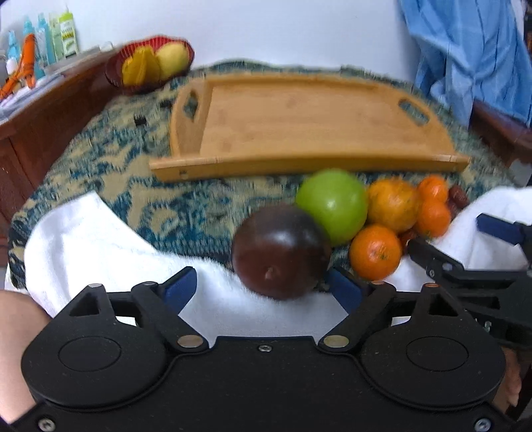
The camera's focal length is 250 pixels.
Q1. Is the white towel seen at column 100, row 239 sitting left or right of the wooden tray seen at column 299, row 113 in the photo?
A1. left

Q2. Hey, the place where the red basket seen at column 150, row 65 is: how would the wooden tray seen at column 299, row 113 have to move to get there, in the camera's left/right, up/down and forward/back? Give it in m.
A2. 0.280 meters left / 0.163 meters up / 0.086 meters forward

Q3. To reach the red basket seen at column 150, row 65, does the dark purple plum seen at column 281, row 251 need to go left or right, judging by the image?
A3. left

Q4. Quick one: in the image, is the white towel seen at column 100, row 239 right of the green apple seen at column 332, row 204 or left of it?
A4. left

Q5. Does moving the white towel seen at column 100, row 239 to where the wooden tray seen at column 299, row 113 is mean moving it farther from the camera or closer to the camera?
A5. farther

